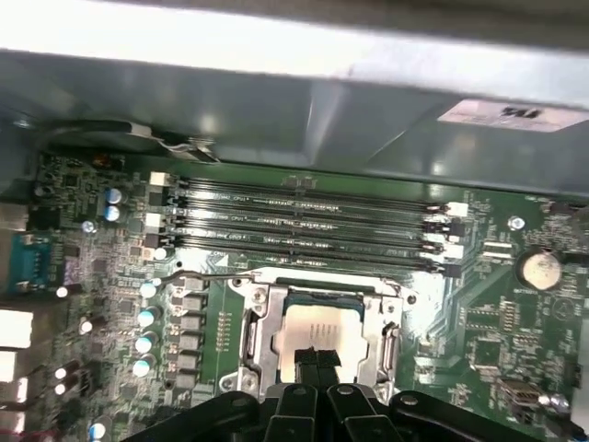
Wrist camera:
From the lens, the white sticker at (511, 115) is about 3.4 inches away.
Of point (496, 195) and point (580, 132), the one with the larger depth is point (496, 195).
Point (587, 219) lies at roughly 7.8 inches from the camera.
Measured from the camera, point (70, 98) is 4.9 inches away.
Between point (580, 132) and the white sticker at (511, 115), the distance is 0.9 inches.
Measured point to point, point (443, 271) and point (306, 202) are 3.1 inches apart.
